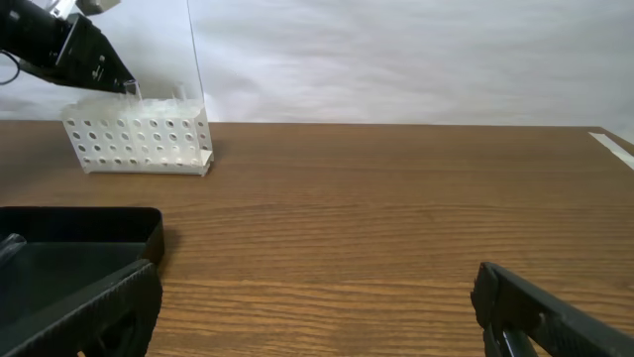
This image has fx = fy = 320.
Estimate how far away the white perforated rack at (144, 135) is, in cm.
42.4
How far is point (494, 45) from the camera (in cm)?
54.8
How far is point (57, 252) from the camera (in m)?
0.330
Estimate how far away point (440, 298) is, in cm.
29.3
